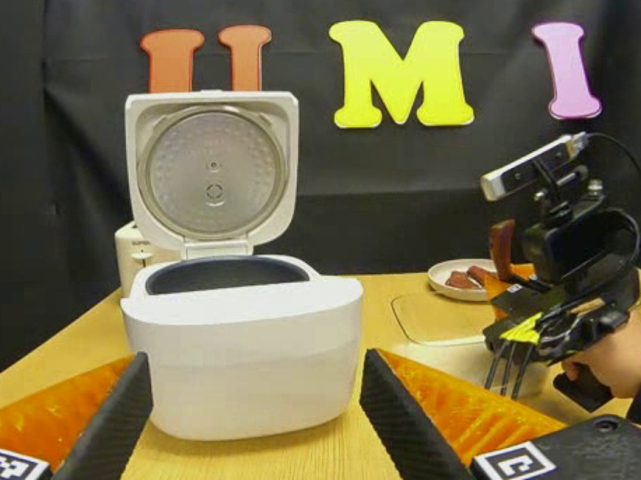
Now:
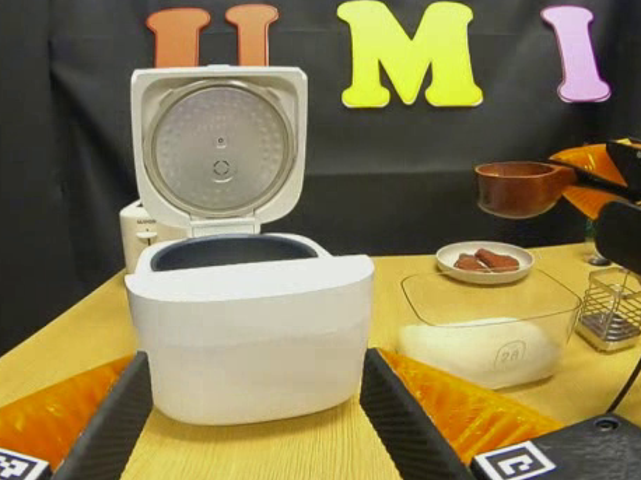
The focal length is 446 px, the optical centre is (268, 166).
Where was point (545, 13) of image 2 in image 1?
[535, 30]
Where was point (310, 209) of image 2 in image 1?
[302, 229]
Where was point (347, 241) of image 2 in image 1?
[339, 260]
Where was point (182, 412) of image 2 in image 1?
[178, 428]
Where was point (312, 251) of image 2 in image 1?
[304, 273]
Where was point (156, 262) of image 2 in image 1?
[150, 284]
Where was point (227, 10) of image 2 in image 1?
[220, 31]
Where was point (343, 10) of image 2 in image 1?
[335, 30]
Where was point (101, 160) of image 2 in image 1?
[95, 178]
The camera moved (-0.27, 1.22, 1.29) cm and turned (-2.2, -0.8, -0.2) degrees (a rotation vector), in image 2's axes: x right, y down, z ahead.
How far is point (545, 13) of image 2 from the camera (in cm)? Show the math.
In image 1: (535, 30)
Lens distortion: too large to triangulate
Estimated depth ≈ 94.7 cm
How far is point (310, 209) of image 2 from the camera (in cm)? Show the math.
In image 1: (302, 229)
Lens distortion: too large to triangulate
Estimated depth ≈ 104.5 cm
